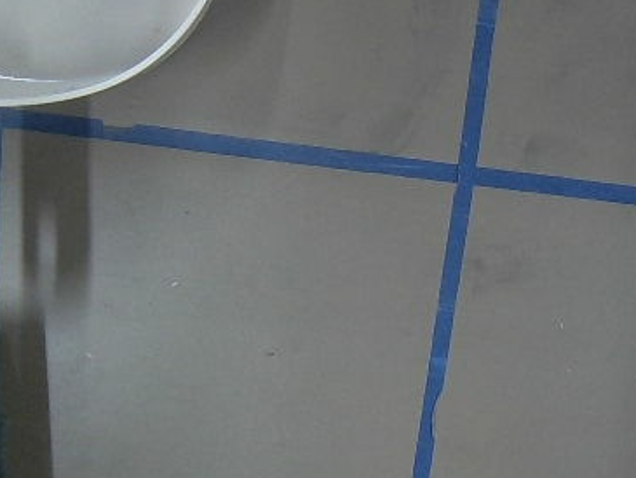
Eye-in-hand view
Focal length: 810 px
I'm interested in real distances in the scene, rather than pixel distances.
Length of the straight line joining the spot at (324, 96) and the spot at (384, 13)?
Answer: roughly 0.051 meters
Depth estimate for the spot at (492, 42), please.
Answer: roughly 0.417 meters
What's the depth of the spot at (230, 374) in this frame?
Answer: roughly 0.443 meters
